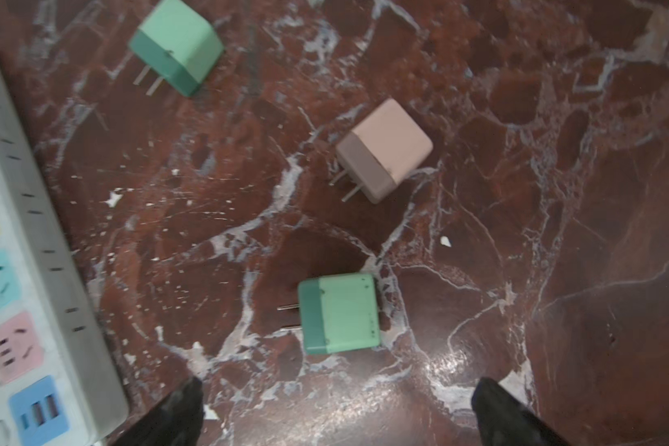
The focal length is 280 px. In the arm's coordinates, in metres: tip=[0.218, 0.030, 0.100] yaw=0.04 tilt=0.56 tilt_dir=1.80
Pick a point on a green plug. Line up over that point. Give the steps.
Green plug: at (339, 313)
Spot straight below the gripper: (345, 335)
Error right in the image ≈ -0.004 m
Error up in the image ≈ 0.011 m
Image right, in the arm's axes = (cos(yaw), sin(yaw)) = (cos(0.04), sin(0.04)) = (0.999, 0.040)
Image up, in the arm's axes = (-sin(yaw), cos(yaw)) = (-0.040, 0.999)
Move = error right · image right + error up · image up = -0.004 · (0.999, 0.040) + 0.011 · (-0.040, 0.999) = (-0.004, 0.011) m
Goal = tip + move = (0.218, 0.030) + (-0.004, 0.011) = (0.214, 0.041) m
Distance to move = √((-0.004)² + 0.011²) = 0.012 m
Already lined up (within 0.02 m)? 0.012 < 0.02, so yes
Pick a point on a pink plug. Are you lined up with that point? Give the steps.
Pink plug: at (384, 150)
Spot straight below the gripper: (345, 335)
Error right in the image ≈ 0.024 m
Error up in the image ≈ 0.101 m
Image right, in the arm's axes = (cos(yaw), sin(yaw)) = (cos(0.04), sin(0.04)) = (0.999, 0.040)
Image up, in the arm's axes = (-sin(yaw), cos(yaw)) = (-0.040, 0.999)
Move = error right · image right + error up · image up = 0.024 · (0.999, 0.040) + 0.101 · (-0.040, 0.999) = (0.020, 0.102) m
Goal = tip + move = (0.218, 0.030) + (0.020, 0.102) = (0.238, 0.132) m
Distance to move = √(0.020² + 0.102²) = 0.104 m
Lined up (within 0.02 m)? 0.104 ≥ 0.02, so no
